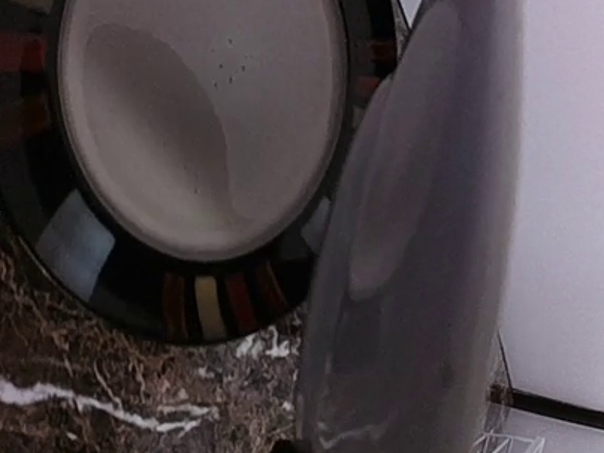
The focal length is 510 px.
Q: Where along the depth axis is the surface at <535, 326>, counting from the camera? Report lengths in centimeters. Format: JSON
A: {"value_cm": 69.8}
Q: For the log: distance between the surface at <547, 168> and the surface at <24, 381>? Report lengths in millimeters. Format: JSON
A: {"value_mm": 433}
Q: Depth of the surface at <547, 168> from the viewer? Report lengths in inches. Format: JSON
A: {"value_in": 16.9}
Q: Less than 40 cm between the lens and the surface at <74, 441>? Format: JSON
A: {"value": true}
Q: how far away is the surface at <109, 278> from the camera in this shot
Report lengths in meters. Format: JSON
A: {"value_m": 0.163}
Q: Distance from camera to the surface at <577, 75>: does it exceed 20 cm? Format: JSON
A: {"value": true}
